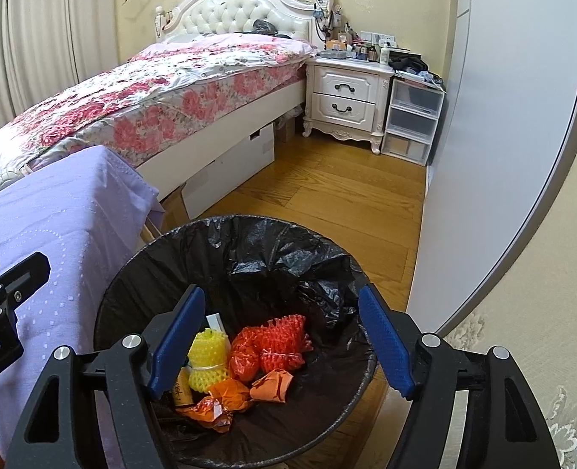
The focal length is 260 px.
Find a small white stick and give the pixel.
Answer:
(217,324)

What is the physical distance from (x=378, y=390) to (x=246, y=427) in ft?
1.940

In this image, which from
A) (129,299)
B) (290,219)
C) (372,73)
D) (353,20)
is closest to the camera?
(129,299)

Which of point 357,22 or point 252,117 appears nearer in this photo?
point 252,117

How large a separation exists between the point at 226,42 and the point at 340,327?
71.32 inches

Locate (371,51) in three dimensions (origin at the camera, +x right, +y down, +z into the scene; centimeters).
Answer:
(55.3, -118.4, 134.2)

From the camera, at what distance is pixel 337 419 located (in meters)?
0.153

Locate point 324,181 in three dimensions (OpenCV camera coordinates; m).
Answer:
(0.190, -0.272, 1.339)

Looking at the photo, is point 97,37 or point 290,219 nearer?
point 290,219

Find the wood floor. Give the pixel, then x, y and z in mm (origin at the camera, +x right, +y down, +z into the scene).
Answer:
(324, 198), at (175, -170, 1244)

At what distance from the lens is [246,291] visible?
0.305m

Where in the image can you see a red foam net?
(278, 345)

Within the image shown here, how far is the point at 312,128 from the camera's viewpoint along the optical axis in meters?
1.722

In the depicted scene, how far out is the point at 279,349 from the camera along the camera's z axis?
0.871 feet

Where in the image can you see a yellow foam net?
[205, 360]

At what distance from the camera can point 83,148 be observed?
497 mm

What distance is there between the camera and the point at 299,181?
52.64 inches

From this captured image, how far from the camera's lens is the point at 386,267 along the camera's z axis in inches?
37.59

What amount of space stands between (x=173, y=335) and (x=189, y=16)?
9.029 feet

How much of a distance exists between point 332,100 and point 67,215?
156.5 cm

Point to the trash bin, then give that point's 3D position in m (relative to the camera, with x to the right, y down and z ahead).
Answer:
(235, 254), at (-0.063, 0.024, 0.307)

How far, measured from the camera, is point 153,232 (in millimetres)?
451
